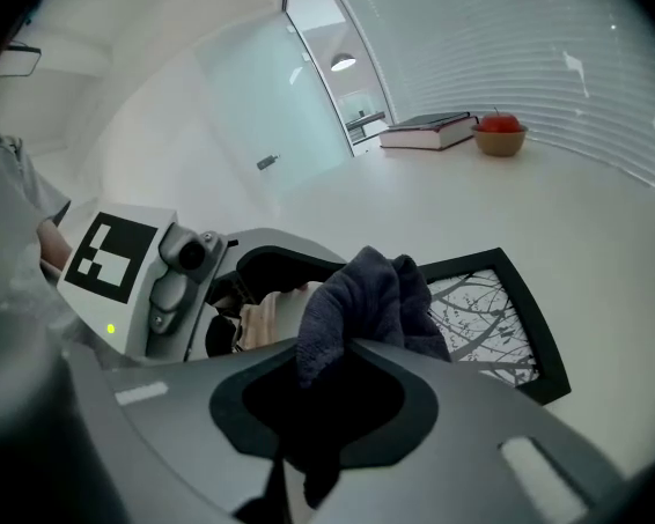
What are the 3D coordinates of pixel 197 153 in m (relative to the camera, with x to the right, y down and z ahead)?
(-1.262, -1.033, 1.288)

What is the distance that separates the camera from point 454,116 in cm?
30.4

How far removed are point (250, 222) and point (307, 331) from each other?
193.1 cm

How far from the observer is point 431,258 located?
0.493 ft

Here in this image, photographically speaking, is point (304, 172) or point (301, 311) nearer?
point (301, 311)

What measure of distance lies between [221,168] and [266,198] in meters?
0.55

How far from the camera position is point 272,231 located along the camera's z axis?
5.72 inches

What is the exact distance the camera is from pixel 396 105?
0.66m

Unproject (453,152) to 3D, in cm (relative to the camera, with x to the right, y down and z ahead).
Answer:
(27.9, -24.3, 29.6)

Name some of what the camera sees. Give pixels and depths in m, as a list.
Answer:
- dark cloth (363,299): 0.113 m

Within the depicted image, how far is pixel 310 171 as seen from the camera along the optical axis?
5.438ft

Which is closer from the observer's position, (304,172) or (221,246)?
(221,246)

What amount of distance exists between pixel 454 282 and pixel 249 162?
1.88 m

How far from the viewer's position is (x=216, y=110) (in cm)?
113.3

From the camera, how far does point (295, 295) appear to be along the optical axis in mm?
198

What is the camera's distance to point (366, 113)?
1.74 m

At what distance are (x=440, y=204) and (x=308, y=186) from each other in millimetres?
427

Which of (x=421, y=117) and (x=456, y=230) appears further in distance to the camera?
(x=421, y=117)
